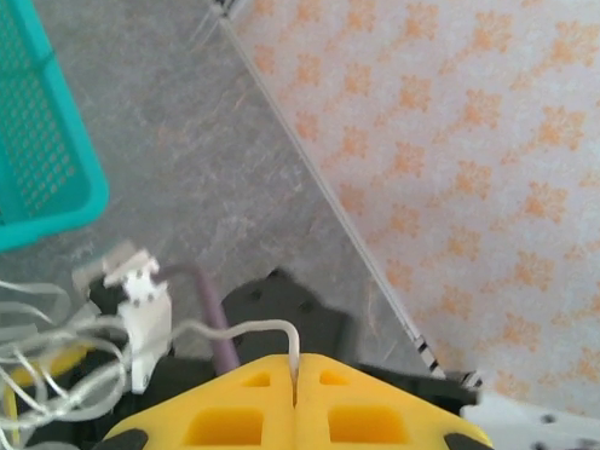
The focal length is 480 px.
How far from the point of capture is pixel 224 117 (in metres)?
0.63

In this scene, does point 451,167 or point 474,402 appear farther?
point 451,167

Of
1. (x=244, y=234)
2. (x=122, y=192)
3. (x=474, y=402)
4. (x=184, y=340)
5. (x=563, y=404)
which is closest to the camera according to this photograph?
(x=474, y=402)

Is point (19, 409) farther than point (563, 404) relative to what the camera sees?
No

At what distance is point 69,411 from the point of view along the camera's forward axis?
0.26 metres

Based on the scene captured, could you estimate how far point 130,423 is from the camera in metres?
0.07

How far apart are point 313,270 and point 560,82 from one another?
1.197 ft

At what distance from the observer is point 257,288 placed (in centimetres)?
24.3

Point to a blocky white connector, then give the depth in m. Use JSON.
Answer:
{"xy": [143, 306], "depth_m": 0.272}

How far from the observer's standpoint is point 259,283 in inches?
9.69

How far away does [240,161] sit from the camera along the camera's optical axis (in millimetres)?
615

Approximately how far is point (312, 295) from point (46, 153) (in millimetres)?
274

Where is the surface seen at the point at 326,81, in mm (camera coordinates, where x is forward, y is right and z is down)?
(740, 41, -226)

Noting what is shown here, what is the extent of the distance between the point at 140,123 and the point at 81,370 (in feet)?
1.12

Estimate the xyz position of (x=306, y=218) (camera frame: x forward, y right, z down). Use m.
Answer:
(0.645, 0.009, -0.010)

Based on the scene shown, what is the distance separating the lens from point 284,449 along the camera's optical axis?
0.06m

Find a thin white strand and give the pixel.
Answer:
(252, 328)

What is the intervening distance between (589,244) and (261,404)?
61.6 cm

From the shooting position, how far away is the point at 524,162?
23.44 inches
